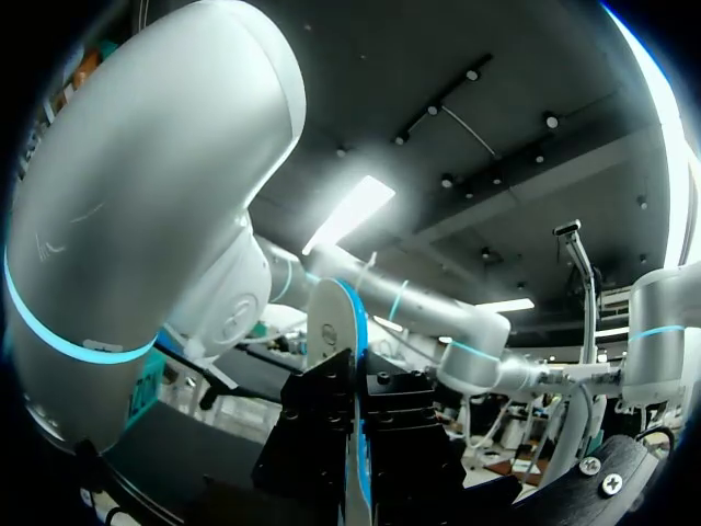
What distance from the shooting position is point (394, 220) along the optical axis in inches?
111.81

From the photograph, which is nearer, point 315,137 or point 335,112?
point 335,112

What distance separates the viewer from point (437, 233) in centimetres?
256.0

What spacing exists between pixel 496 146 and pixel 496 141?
0.145 feet

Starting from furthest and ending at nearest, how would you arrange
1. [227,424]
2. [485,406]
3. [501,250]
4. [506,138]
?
1. [501,250]
2. [485,406]
3. [506,138]
4. [227,424]

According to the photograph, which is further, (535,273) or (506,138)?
(535,273)

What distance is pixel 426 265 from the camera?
11.480ft

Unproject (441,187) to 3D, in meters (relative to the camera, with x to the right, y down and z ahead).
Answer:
(0.864, -0.829, 2.153)

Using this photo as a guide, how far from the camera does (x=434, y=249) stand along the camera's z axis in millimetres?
3029

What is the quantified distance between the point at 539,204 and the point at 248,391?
112.85 inches

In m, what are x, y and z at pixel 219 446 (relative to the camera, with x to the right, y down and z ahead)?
(-0.377, 0.485, 0.408)

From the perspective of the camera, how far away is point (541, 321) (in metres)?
3.58

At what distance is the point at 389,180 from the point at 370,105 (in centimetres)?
86.1

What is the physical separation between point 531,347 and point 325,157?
5.97m

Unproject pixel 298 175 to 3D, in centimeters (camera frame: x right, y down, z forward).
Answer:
(-70.1, -111.5, 255.3)

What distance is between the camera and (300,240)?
12.671 ft

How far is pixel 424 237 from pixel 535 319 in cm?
338.9

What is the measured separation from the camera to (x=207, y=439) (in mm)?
405

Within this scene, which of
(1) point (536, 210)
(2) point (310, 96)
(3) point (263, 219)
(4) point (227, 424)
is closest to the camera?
(4) point (227, 424)

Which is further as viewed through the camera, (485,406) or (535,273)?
(535,273)

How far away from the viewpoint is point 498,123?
50.74 inches

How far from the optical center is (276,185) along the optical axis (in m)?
2.80

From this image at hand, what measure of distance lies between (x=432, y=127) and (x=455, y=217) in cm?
96.0
